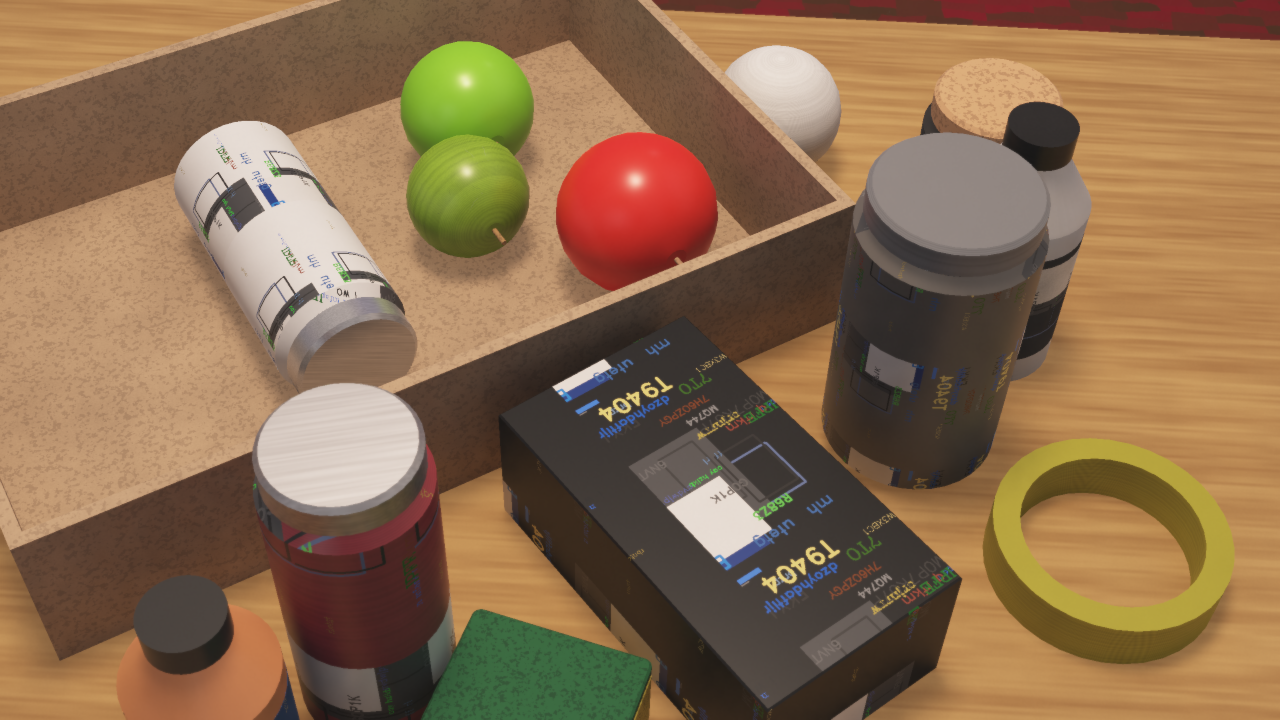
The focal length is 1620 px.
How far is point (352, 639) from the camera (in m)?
0.562
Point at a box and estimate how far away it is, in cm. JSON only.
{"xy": [722, 537], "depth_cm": 61.4}
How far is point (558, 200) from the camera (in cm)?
75.9
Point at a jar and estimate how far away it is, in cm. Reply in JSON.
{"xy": [356, 550], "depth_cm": 52.6}
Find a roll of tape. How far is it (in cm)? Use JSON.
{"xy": [1086, 616], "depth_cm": 64.2}
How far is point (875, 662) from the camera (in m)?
0.602
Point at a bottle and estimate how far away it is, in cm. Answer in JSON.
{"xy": [201, 659], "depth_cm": 52.3}
